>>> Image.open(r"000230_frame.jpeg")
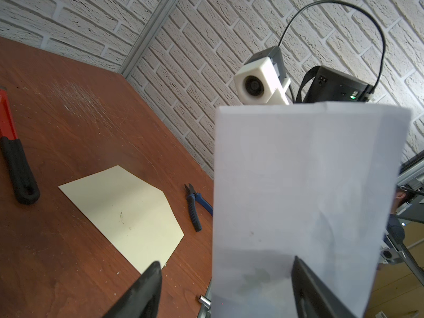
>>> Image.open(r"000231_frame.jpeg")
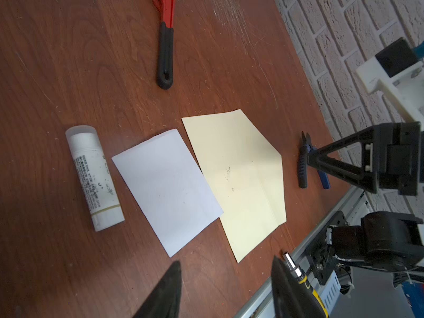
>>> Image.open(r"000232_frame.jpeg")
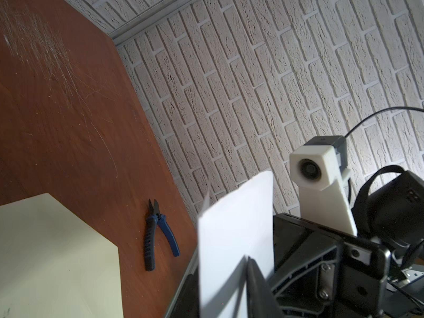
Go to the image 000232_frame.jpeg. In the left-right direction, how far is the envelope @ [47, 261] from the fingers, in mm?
213 to the left

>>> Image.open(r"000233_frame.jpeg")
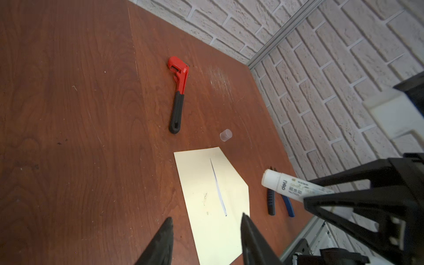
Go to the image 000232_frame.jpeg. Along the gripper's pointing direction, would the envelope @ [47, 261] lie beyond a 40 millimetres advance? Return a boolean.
True

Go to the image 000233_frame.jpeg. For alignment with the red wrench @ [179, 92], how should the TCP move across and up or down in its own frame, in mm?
67 to the left / 17 up

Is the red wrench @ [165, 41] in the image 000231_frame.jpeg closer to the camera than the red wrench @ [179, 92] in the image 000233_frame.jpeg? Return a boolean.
True

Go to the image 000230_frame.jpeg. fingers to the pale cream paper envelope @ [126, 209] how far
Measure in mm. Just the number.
342

